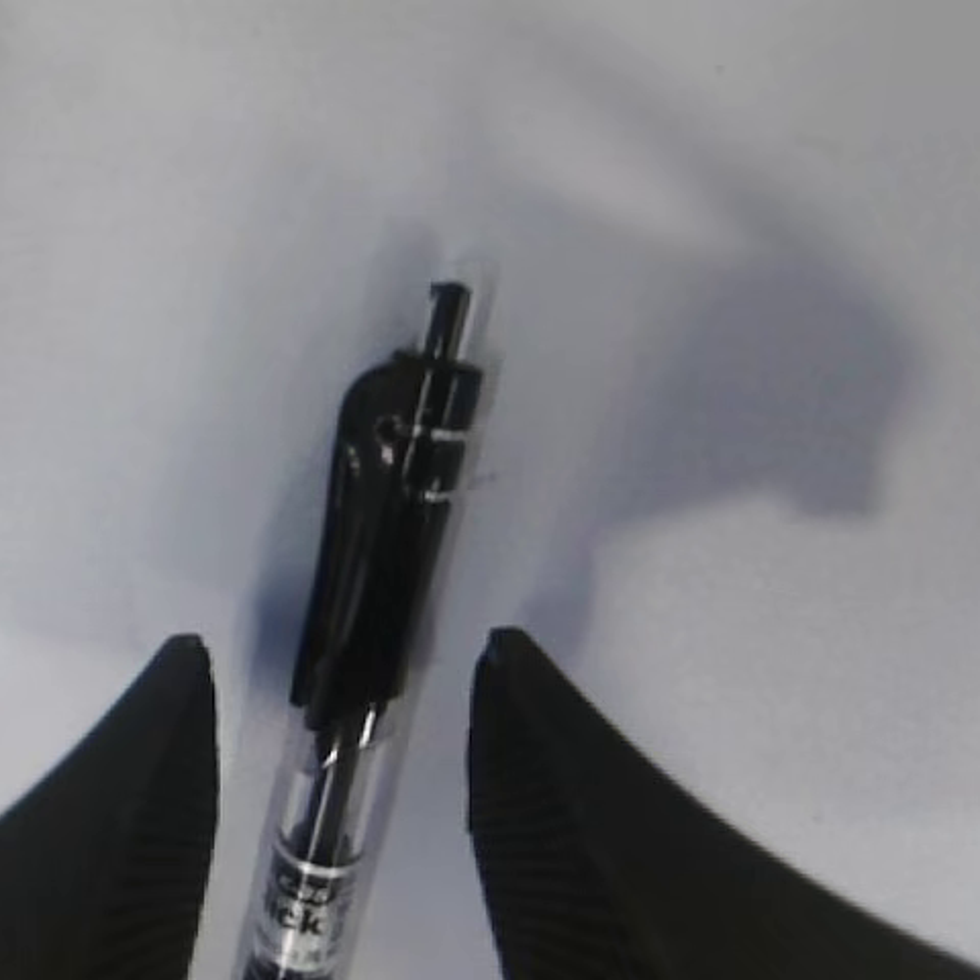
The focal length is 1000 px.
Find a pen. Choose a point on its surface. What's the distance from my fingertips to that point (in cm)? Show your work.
Where the fingertips would meet: at (337, 660), depth ≈ 12.1 cm
Pen: at (409, 409), depth ≈ 11.7 cm
Forward = object depth - fingertip depth = 11.7 - 12.1 = -0.4 cm
Right of the fingertips ≈ 0.8 cm
Down from the fingertips ≈ -3.0 cm
Distance = sqrt(forward^2 + right^2 + down^2) = sqrt((-0.4)^2 + 0.8^2 + (-3.0)^2) = 3.1 cm
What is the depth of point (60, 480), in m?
0.131
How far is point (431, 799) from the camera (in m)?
0.136
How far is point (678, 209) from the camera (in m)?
0.118
